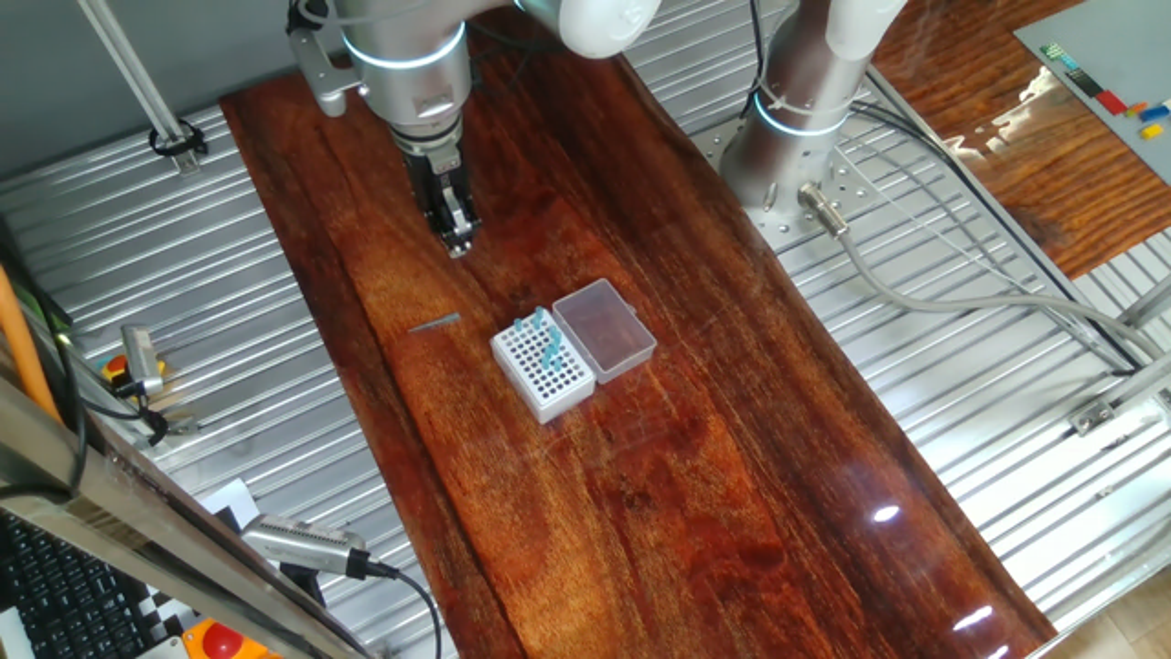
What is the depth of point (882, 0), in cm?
89.5
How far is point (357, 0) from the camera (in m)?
0.628
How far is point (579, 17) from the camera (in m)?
0.616
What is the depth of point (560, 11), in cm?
62.3
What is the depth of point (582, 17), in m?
0.616
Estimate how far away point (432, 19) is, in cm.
65.5
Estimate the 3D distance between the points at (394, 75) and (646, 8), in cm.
21.5
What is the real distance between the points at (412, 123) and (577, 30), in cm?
19.1
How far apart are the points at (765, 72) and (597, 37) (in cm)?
48.8
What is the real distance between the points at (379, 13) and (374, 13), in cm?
0.4
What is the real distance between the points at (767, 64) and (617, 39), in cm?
46.0
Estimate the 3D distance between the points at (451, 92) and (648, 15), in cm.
18.5
